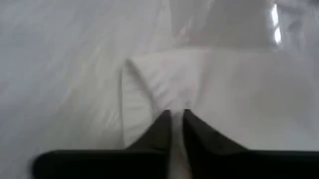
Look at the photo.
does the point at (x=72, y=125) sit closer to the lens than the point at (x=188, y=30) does yep
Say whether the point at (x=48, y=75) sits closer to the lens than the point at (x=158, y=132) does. nope
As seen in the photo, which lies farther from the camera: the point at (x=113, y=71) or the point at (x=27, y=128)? point at (x=113, y=71)
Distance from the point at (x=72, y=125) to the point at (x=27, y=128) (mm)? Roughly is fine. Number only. 24
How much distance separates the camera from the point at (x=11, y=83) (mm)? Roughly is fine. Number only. 100
